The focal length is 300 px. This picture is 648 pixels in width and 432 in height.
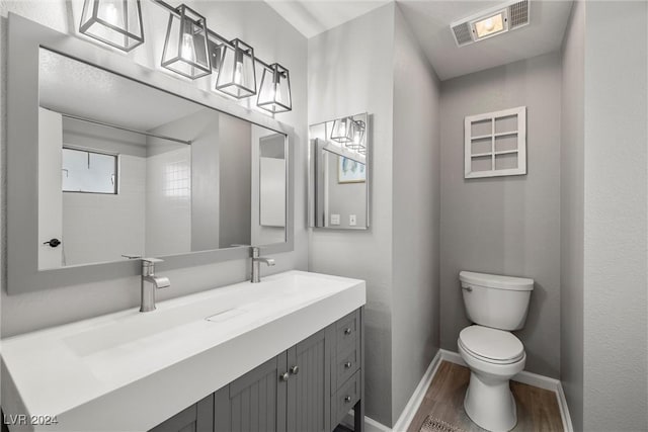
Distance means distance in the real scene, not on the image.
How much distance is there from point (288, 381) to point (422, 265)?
1375 mm

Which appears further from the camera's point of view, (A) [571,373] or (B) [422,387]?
(B) [422,387]

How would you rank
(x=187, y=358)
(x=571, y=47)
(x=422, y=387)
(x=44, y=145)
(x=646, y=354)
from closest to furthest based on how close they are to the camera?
(x=187, y=358) → (x=44, y=145) → (x=646, y=354) → (x=571, y=47) → (x=422, y=387)

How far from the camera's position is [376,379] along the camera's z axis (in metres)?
1.69

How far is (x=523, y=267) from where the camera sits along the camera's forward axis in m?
2.23

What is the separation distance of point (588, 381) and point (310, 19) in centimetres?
241

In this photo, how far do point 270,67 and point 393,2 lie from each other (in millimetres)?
777

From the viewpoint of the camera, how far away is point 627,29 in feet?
4.31

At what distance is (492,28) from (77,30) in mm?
2116

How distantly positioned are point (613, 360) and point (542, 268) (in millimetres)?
904

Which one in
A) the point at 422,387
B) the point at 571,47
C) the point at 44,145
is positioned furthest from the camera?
the point at 422,387

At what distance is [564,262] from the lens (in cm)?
196

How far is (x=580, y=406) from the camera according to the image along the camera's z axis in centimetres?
149

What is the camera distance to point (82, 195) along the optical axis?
1002 millimetres

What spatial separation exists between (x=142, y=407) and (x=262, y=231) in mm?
1062

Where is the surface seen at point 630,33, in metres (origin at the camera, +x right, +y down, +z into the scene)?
(1.35, -0.80, 1.31)

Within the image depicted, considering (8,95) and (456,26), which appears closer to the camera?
(8,95)

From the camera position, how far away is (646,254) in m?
1.29

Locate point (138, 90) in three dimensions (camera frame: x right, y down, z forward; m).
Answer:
(-0.70, -0.47, 1.11)

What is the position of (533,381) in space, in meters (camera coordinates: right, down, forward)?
(1.56, 1.24, 2.21)

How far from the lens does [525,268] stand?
7.28 feet

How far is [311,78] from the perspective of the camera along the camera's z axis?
1.94 m
